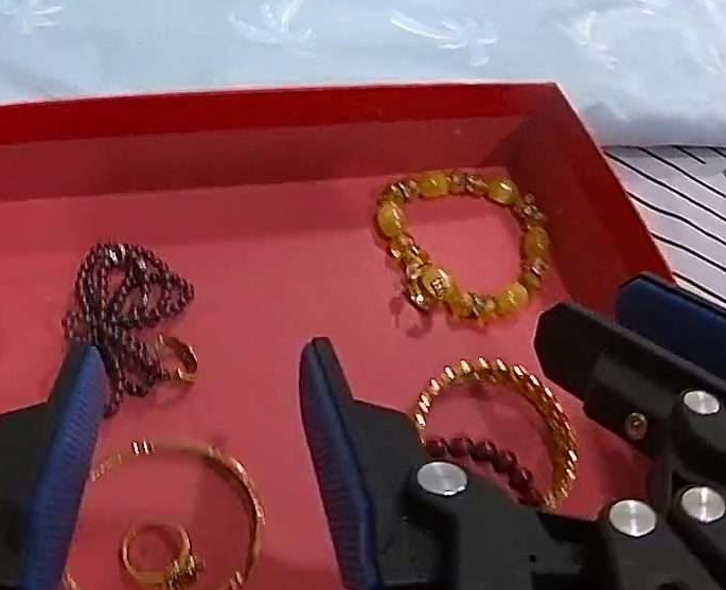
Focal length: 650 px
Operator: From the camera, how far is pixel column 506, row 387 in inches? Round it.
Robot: Approx. 9 inches.
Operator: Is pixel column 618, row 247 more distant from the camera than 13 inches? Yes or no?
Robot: No.
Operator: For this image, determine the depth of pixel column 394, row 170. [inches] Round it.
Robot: Approx. 10 inches.
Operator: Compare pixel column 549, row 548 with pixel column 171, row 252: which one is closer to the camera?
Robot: Pixel column 549, row 548.
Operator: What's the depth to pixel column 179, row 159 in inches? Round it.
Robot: Approx. 9 inches.
